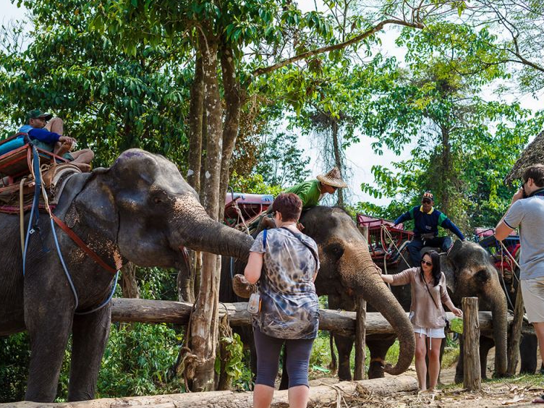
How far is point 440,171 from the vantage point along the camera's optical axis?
23.2m

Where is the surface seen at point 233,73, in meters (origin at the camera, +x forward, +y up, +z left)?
(8.27, 1.49, 0.44)

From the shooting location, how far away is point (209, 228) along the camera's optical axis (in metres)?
5.62

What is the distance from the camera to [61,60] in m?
12.1

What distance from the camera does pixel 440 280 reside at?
27.0 ft

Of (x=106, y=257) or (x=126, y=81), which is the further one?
(x=126, y=81)

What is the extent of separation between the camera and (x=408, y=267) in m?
13.1

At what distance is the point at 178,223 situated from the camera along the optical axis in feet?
18.9

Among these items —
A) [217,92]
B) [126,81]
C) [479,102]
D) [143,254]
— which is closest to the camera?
[143,254]

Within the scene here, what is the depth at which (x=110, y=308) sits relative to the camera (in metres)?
6.47

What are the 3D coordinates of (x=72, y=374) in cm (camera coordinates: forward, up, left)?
(630, -150, 176)

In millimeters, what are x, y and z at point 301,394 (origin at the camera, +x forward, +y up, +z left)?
(4954, -1306, -200)

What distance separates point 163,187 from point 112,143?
645 centimetres

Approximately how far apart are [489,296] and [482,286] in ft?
0.70

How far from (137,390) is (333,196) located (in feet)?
51.8

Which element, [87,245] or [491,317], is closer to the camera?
[87,245]

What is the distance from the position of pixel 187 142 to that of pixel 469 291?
5.20 m

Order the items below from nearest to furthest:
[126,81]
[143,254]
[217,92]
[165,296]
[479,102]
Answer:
[143,254], [217,92], [126,81], [165,296], [479,102]

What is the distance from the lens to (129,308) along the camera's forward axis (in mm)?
7439

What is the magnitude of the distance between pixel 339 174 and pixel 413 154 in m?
14.6

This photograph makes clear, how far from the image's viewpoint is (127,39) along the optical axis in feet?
27.7

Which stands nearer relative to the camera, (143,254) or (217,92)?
(143,254)

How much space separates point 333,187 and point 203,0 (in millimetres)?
3235
